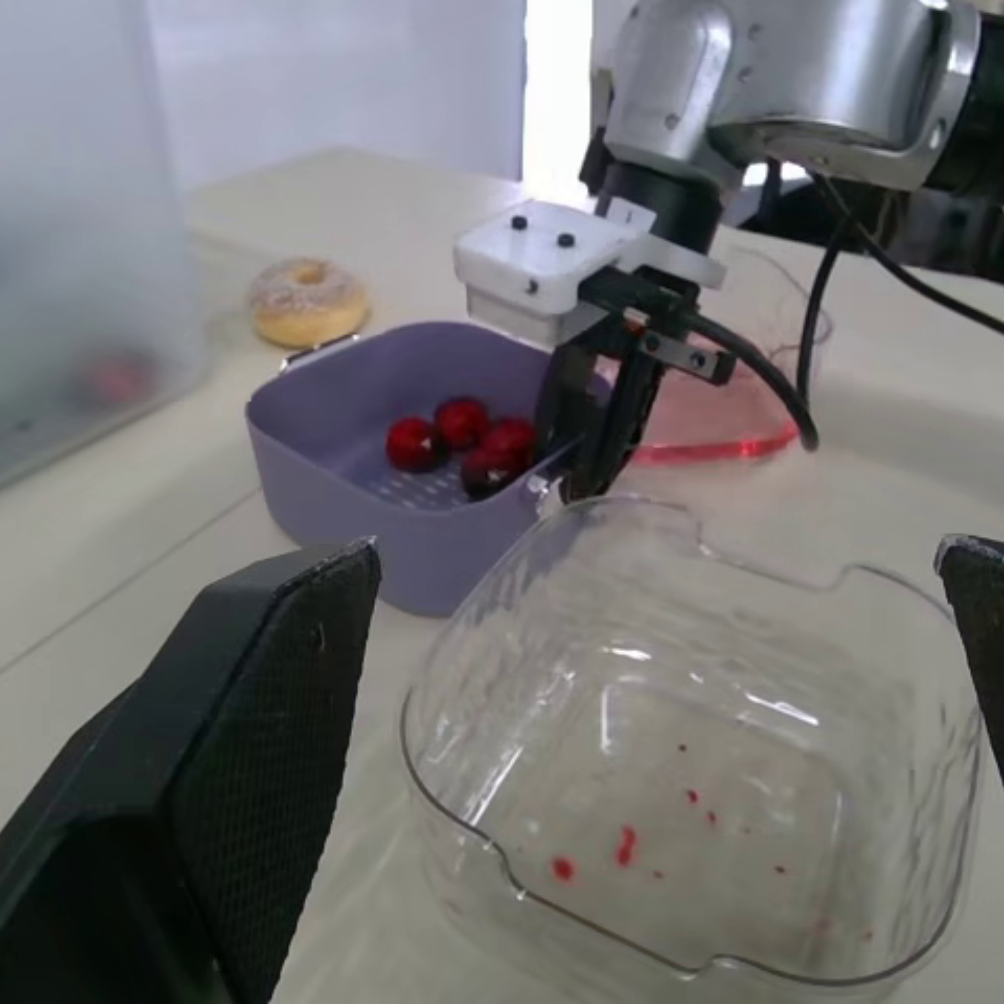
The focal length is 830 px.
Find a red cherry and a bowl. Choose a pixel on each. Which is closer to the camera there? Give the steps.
Red cherry: pixel (415, 448), depth ≈ 42.5 cm
Bowl: pixel (695, 764), depth ≈ 30.0 cm
Compare the depths: 30.0 < 42.5
Closer: bowl
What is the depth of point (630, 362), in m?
0.301
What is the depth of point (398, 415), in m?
0.452
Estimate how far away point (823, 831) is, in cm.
28.1
